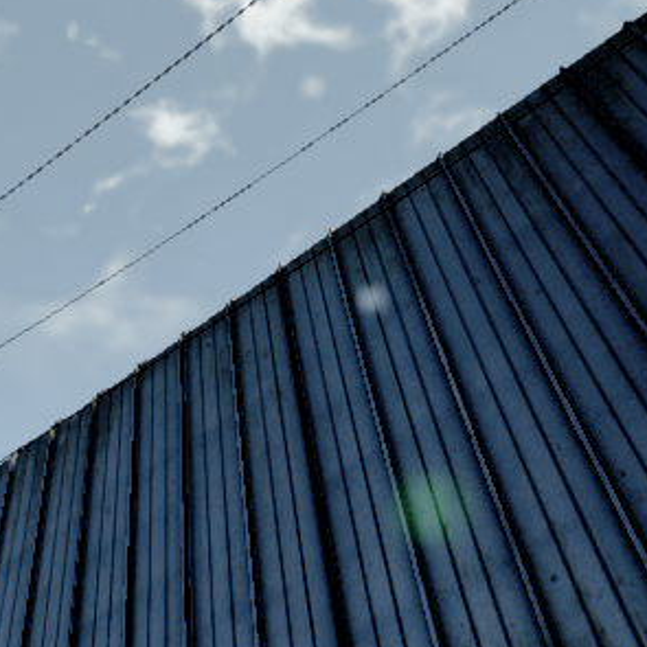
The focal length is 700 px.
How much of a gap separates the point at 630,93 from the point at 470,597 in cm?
832

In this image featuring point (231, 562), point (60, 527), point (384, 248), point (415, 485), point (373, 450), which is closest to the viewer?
point (415, 485)

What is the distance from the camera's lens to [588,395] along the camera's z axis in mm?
10008

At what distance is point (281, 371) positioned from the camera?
14.1 metres

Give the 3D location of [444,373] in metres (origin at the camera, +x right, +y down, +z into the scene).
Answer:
(1.95, 0.73, 11.67)

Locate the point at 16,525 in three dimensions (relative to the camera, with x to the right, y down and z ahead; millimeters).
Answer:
(-6971, 4371, 17416)

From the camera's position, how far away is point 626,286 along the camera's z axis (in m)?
10.3

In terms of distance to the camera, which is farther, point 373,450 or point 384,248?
point 384,248

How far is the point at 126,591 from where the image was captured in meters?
14.0

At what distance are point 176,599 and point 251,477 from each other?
229 cm

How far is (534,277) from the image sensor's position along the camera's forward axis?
11.3 m

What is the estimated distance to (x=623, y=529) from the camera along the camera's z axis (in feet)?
29.9

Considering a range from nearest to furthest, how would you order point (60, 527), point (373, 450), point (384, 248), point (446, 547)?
point (446, 547), point (373, 450), point (384, 248), point (60, 527)

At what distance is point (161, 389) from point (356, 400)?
18.2ft

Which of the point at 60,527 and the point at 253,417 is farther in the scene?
the point at 60,527

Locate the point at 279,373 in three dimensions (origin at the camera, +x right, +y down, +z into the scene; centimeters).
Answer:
(-84, 86, 1409)

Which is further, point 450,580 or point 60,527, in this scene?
point 60,527

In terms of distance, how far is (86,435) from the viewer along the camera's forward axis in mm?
17303

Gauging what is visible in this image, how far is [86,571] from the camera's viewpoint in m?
15.1

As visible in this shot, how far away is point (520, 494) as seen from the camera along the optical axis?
33.1 feet

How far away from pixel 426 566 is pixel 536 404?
8.84ft

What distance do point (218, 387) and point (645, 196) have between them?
9019 millimetres

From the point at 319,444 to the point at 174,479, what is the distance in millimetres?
3568
